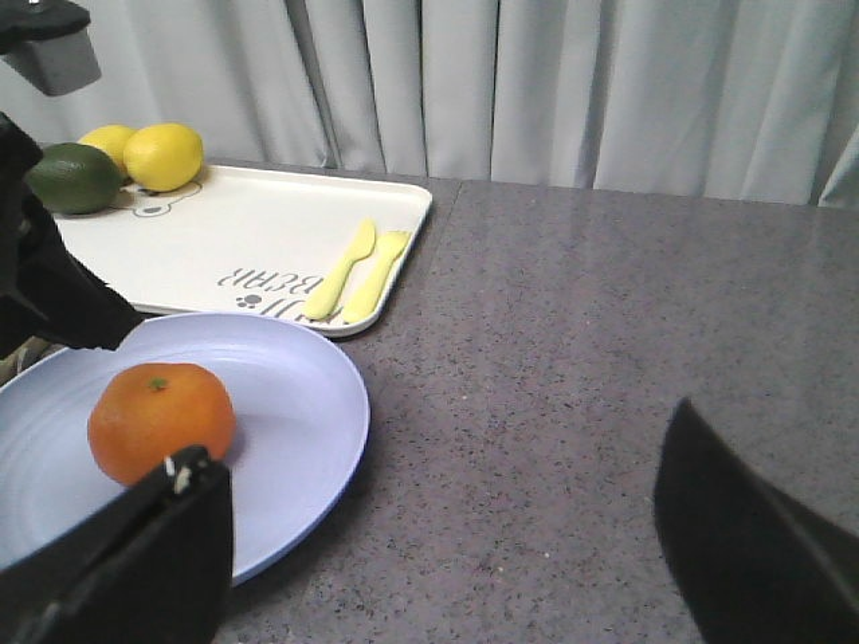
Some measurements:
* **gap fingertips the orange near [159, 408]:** 10.4 inches
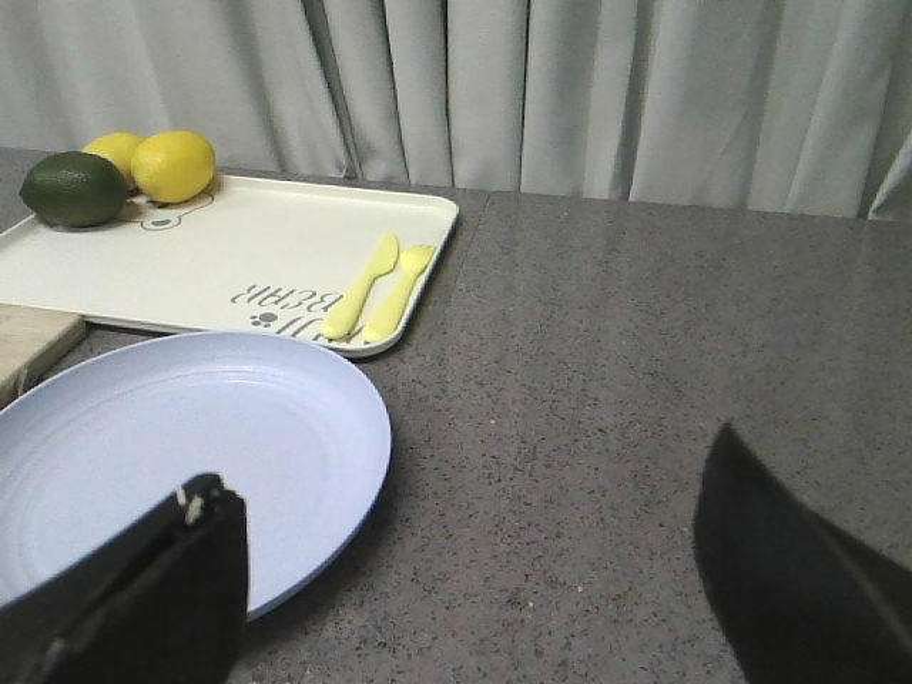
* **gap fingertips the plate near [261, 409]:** 13.5 inches
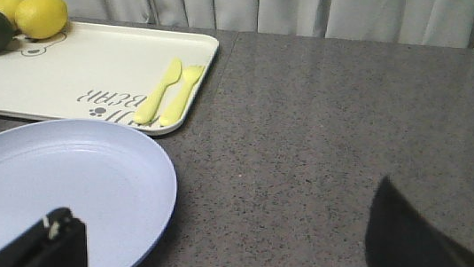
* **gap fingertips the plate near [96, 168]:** 13.5 inches
